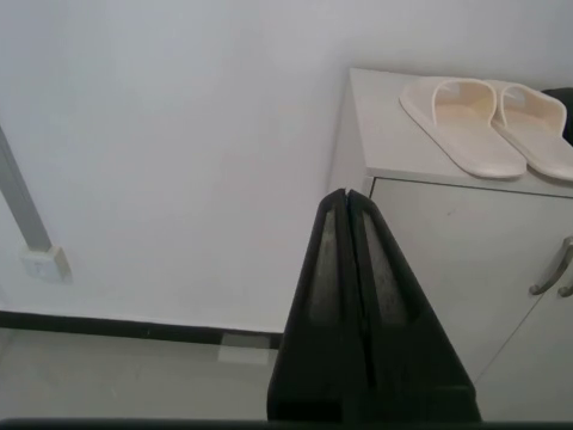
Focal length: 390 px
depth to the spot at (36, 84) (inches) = 26.4
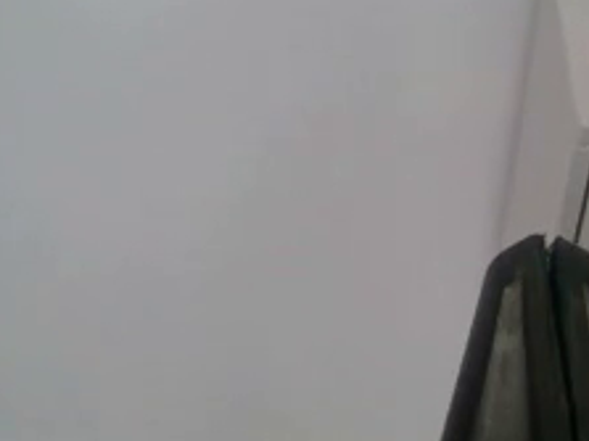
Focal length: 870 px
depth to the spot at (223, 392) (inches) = 39.1
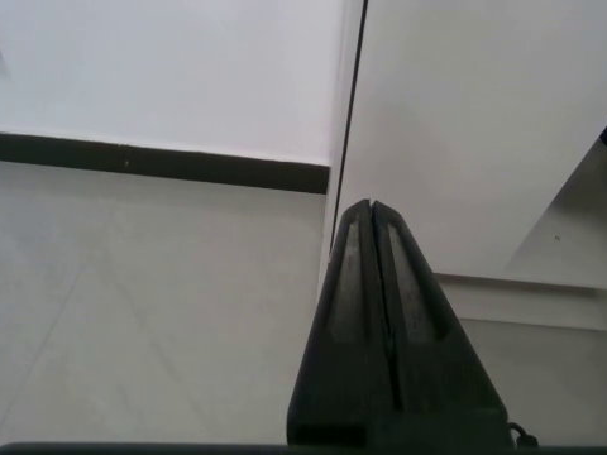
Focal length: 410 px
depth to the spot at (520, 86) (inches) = 14.5
